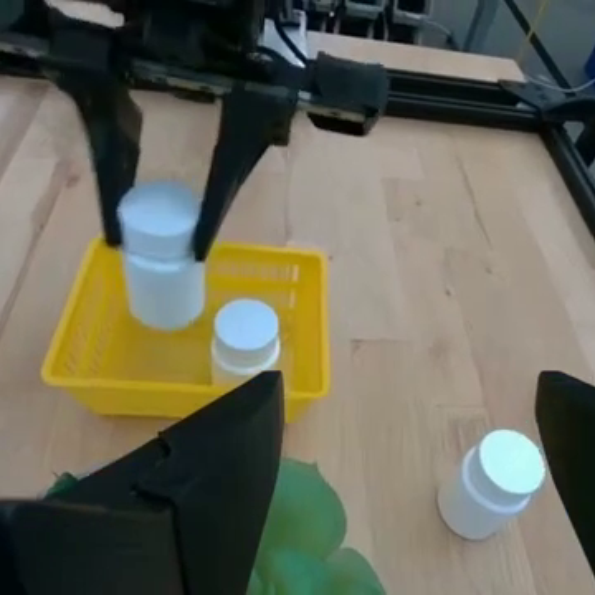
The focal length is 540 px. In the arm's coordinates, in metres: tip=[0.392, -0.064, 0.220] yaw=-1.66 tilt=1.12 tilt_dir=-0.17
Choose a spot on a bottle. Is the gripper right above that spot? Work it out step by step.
Bottle: at (495, 481)
Going straight down, the gripper lands at: (350, 530)
Offset right in the image ~ 0.087 m
Offset up in the image ~ 0.058 m
Image right, in the arm's axes = (cos(yaw), sin(yaw)) = (cos(-1.66), sin(-1.66)) = (-0.089, -0.996)
Image up, in the arm's axes = (-sin(yaw), cos(yaw)) = (0.996, -0.089)
Move = offset right * image right + offset up * image up = 0.087 * (-0.089, -0.996) + 0.058 * (0.996, -0.089) = (0.050, -0.092) m
Goal = tip + move = (0.392, -0.064) + (0.050, -0.092) = (0.442, -0.156) m
Length of the move = sqrt(0.050**2 + (-0.092)**2) = 0.105 m
Lined up (within 0.02 m)? 0.105 >= 0.02, so no
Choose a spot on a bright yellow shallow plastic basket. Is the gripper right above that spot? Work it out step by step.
Bright yellow shallow plastic basket: at (131, 369)
Going straight down, the gripper lands at: (350, 530)
Offset right in the image ~ -0.124 m
Offset up in the image ~ 0.145 m
Image right, in the arm's axes = (cos(yaw), sin(yaw)) = (cos(-1.66), sin(-1.66)) = (-0.089, -0.996)
Image up, in the arm's axes = (-sin(yaw), cos(yaw)) = (0.996, -0.089)
Move = offset right * image right + offset up * image up = -0.124 * (-0.089, -0.996) + 0.145 * (0.996, -0.089) = (0.155, 0.111) m
Goal = tip + move = (0.392, -0.064) + (0.155, 0.111) = (0.547, 0.047) m
Length of the move = sqrt(0.155**2 + 0.111**2) = 0.191 m
Lined up (within 0.02 m)? 0.191 >= 0.02, so no
